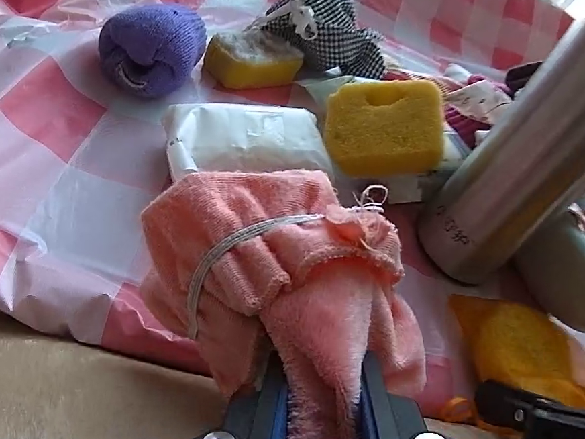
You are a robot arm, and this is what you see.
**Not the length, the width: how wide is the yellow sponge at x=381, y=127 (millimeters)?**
Probably around 66 millimeters.

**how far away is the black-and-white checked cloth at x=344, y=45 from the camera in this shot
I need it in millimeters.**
The depth is 289 millimeters.

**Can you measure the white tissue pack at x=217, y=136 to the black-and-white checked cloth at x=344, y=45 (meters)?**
Just about 0.15 meters.

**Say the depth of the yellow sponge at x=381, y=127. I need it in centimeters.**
22 centimeters, roughly.

